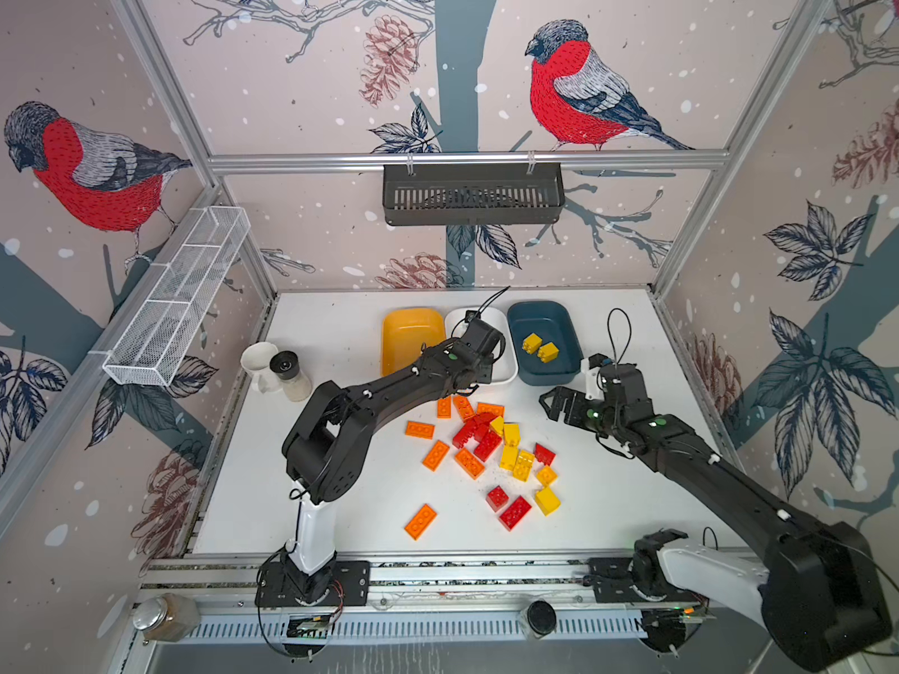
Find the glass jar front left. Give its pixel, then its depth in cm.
(166, 617), 63.7 cm
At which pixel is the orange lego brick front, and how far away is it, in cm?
(423, 517), 81.6 cm
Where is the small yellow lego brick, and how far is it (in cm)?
(547, 475), 86.9 cm
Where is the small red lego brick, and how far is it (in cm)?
(496, 497), 81.2 cm
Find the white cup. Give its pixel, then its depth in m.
(255, 357), 0.960 m
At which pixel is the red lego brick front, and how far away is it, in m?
(510, 517), 0.814 m
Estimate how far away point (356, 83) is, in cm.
84.0
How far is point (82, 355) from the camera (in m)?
0.636
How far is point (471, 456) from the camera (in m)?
0.894
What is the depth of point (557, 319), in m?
1.124
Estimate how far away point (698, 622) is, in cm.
70.2
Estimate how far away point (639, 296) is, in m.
1.227
